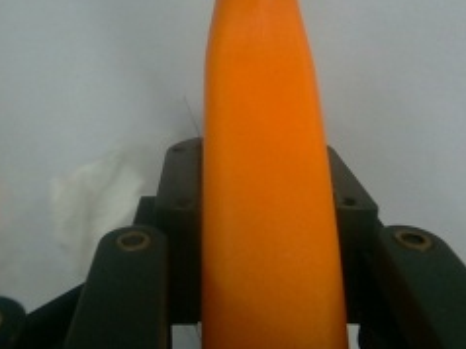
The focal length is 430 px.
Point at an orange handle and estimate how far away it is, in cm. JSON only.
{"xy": [275, 302], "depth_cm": 6.7}
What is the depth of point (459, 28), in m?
0.165
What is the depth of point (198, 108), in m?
0.157
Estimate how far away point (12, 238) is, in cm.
14.2
